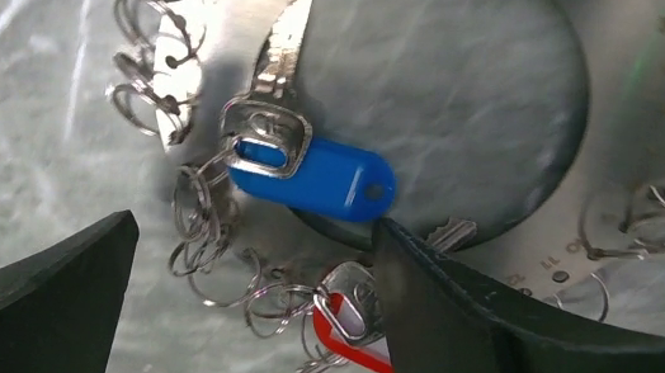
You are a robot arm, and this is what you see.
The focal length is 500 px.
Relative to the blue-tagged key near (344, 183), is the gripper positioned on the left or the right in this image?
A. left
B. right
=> A
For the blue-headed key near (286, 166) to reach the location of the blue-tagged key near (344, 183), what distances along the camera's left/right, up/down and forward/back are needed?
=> Right: 1.6 cm; down: 0.5 cm; back: 0.1 cm
